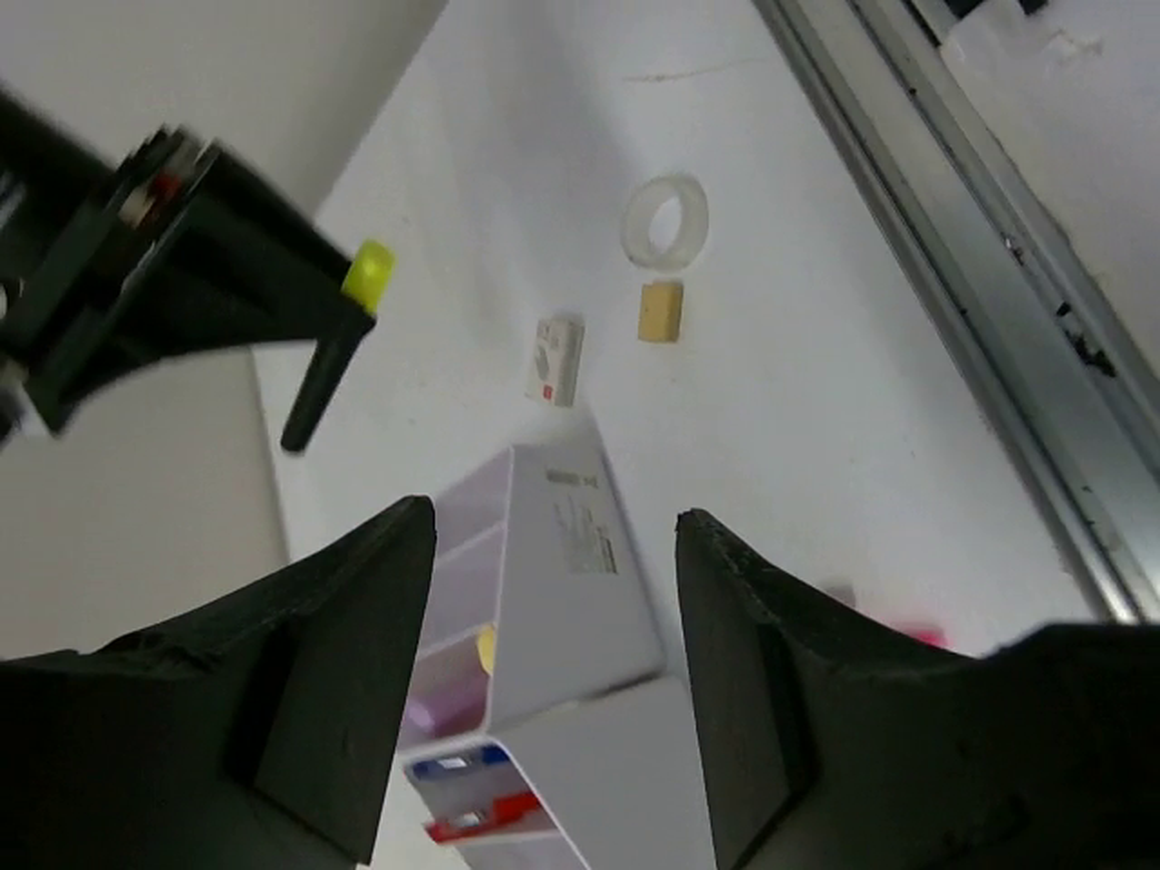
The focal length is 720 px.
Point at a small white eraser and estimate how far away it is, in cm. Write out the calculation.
Position in the image: (557, 357)
Endpoints: (548, 404), (561, 314)
Span in pixels = √((561 − 548)² + (404 − 314)²) = 91 px
True span ≈ 5.9 cm
Depth = focal length × true span / span in pixels = 720 × 5.9 / 91 = 46.7 cm
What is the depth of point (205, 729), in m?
0.062
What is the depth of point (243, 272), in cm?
25.9
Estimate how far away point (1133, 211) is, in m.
0.257
